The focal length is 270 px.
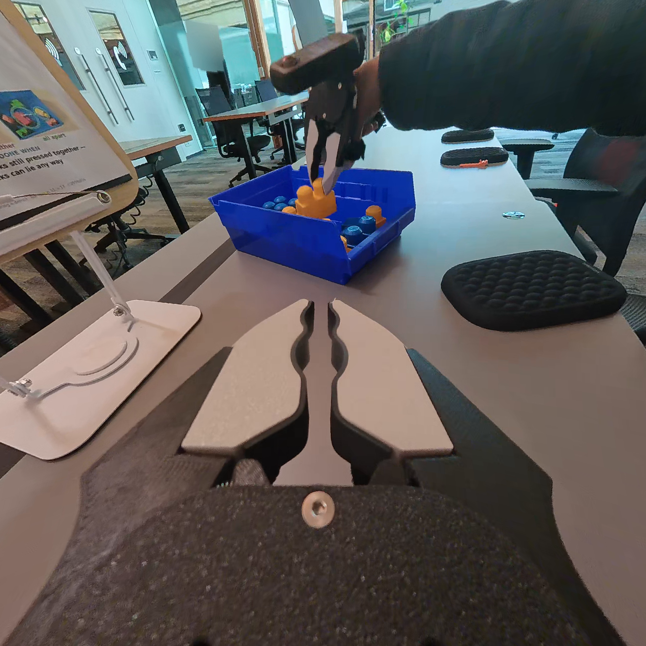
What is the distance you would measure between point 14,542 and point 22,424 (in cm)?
12.7

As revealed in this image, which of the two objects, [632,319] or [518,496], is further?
[632,319]

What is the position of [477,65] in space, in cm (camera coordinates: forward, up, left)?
(31.6, 30.0, -18.1)

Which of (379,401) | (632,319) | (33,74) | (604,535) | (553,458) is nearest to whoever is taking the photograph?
(379,401)

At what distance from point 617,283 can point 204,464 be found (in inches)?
17.49

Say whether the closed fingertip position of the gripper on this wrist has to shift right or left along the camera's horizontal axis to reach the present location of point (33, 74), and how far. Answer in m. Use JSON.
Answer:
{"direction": "left", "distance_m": 0.282}

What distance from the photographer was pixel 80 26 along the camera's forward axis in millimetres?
3630

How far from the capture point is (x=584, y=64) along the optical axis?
28.8 cm

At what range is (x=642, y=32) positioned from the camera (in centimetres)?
26.2

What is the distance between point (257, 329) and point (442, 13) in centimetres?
698.3

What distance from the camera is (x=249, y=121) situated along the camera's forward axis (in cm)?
300.8

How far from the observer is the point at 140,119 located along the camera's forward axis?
4510 millimetres

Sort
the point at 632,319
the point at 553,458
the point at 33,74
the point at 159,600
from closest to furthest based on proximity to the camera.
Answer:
the point at 159,600
the point at 553,458
the point at 33,74
the point at 632,319

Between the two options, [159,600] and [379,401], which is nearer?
[159,600]

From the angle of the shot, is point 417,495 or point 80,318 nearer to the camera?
point 417,495

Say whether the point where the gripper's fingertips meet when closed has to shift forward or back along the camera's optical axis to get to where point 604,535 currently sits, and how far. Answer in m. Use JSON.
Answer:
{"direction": "forward", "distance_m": 0.027}

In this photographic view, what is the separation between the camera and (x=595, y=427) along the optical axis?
0.22 metres

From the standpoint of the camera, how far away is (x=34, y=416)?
0.29 m

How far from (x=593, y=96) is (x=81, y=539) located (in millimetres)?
519

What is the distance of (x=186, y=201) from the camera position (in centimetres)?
336.5

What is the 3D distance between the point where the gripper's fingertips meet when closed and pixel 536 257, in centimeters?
36.8

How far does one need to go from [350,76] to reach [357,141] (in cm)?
7.2

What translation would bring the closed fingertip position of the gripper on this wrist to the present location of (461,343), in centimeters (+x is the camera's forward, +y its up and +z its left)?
(15.5, -3.2, -15.3)

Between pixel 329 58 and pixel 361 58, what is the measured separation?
0.173 ft

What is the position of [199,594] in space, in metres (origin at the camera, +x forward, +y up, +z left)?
(0.040, -0.040, 0.018)

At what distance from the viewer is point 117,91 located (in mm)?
4120

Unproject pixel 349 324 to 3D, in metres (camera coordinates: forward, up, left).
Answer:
(0.107, -0.001, -0.010)
